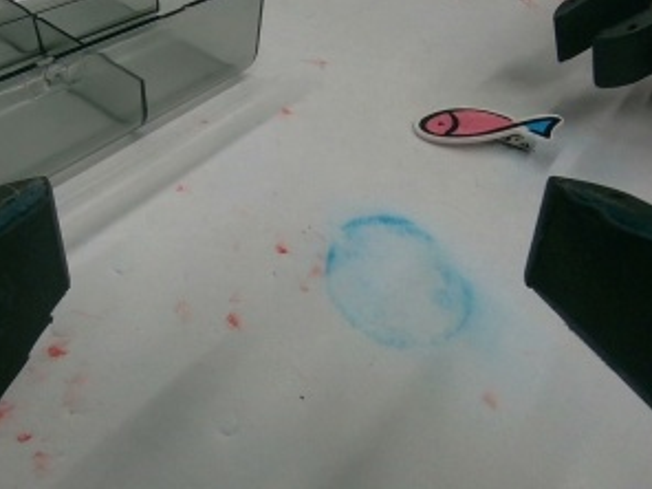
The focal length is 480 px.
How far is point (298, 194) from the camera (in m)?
0.167
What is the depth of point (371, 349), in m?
0.132
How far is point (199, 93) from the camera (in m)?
0.189
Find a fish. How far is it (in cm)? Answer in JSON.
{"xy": [465, 124], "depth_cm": 19.7}
